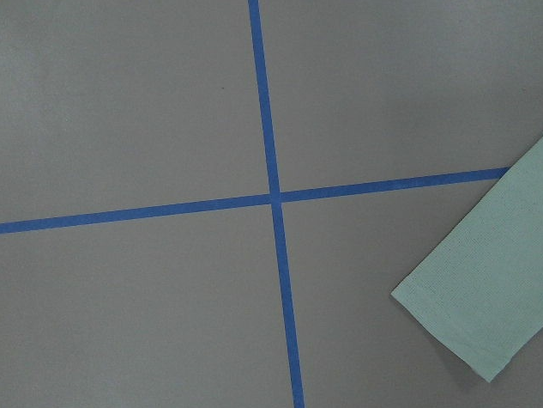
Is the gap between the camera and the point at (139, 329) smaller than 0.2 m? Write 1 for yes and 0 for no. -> 0
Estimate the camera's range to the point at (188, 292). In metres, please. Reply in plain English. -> Roughly 0.38 m from the viewpoint.
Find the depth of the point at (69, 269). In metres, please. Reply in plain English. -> Somewhere near 0.38 m.
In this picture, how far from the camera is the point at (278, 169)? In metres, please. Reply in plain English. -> 0.39 m from the camera.
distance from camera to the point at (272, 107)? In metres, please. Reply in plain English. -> Its depth is about 0.39 m.
